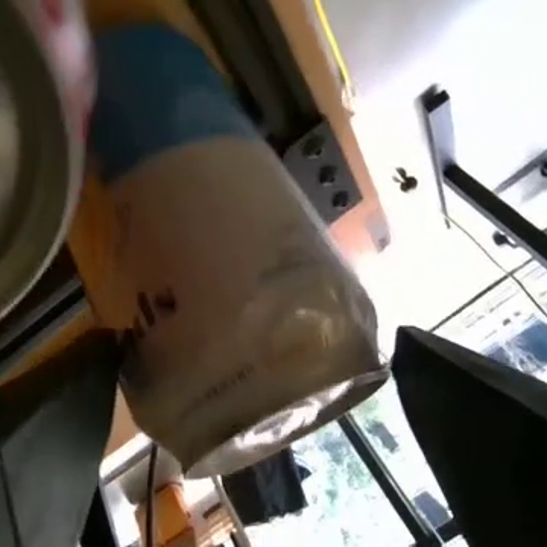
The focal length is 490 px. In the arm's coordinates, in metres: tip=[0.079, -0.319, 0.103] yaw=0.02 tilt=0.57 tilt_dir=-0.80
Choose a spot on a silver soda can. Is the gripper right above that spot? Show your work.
Silver soda can: at (239, 318)
Going straight down, the gripper lands at: (254, 357)
Gap right in the image ≈ -0.004 m
Gap up in the image ≈ 0.014 m
Image right, in the arm's axes = (cos(yaw), sin(yaw)) = (cos(0.02), sin(0.02)) = (1.000, 0.020)
Image up, in the arm's axes = (-sin(yaw), cos(yaw)) = (-0.020, 1.000)
Move = gap right * image right + gap up * image up = -0.004 * (1.000, 0.020) + 0.014 * (-0.020, 1.000) = (-0.004, 0.014) m
Goal = tip + move = (0.079, -0.319) + (-0.004, 0.014) = (0.075, -0.305) m
Distance to move = sqrt((-0.004)^2 + 0.014^2) = 0.015 m
Lined up (within 0.02 m)? 0.015 < 0.02, so yes
